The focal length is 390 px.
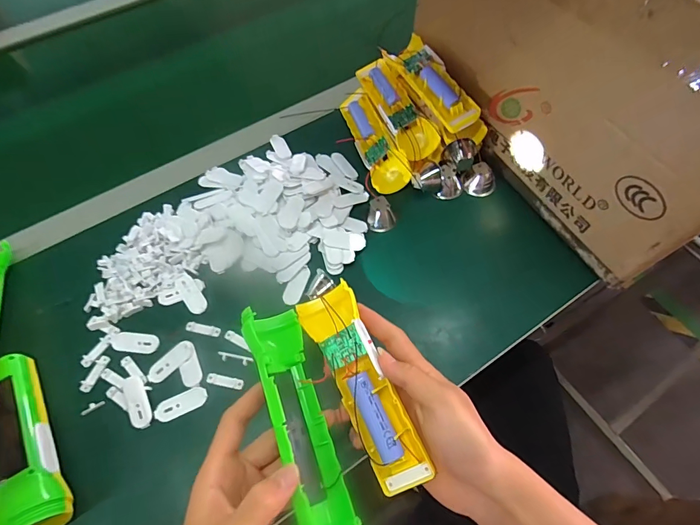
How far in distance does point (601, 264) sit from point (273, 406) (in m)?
0.379

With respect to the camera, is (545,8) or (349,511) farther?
(545,8)

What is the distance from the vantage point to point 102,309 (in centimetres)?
42.6

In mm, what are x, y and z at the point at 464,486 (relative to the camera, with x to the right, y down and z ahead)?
(80, 157, 272)

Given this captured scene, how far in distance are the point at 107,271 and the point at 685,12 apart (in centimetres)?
56.4

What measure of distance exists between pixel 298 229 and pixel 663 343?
1.382 m

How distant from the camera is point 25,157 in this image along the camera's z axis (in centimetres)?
81.6

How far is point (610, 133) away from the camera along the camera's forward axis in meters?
0.346

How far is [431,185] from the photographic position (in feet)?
1.566

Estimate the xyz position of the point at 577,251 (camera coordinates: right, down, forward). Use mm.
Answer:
(262, -13, 447)

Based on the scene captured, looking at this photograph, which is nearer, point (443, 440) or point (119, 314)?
point (443, 440)

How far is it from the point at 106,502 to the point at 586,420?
110.5cm

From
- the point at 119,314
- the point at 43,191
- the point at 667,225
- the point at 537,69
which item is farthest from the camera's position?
the point at 43,191

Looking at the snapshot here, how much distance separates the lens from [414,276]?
1.600 ft

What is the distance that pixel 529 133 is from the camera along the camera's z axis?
43.2 centimetres

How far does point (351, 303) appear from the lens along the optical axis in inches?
12.37

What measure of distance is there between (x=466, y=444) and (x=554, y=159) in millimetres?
313

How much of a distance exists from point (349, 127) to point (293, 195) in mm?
148

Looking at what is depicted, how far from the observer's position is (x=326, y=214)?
1.519ft

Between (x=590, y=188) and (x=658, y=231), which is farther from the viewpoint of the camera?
(x=590, y=188)

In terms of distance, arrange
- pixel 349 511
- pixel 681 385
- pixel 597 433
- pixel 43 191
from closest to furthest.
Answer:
pixel 349 511 < pixel 43 191 < pixel 597 433 < pixel 681 385

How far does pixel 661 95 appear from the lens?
295mm

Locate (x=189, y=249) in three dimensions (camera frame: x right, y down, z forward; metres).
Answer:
(-0.188, -0.016, 0.453)
